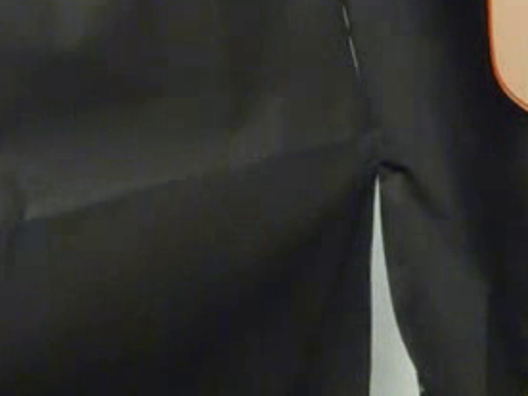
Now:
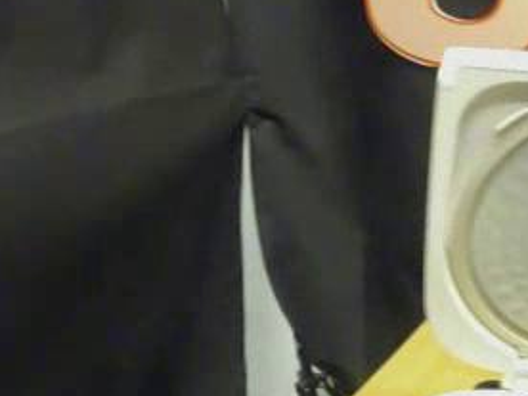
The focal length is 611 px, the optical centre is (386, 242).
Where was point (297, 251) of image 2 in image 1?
[424, 300]
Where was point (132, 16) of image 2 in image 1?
[271, 71]
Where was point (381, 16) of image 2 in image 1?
[508, 73]
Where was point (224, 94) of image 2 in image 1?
[358, 148]
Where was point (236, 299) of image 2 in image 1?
[363, 345]
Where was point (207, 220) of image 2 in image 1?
[339, 270]
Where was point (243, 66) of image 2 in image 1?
[373, 120]
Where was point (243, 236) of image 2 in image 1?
[373, 285]
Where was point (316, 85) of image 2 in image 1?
[445, 137]
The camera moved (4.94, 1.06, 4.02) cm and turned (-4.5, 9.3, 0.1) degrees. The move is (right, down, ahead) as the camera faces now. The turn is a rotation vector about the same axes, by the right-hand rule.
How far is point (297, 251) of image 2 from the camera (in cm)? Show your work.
Match in image 1: (424, 300)
Lens distortion: too large to triangulate
Depth by eye ≈ 107.5 cm
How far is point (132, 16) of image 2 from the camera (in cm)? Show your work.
Match in image 1: (271, 71)
Lens distortion: too large to triangulate
Depth by eye ≈ 73.2 cm
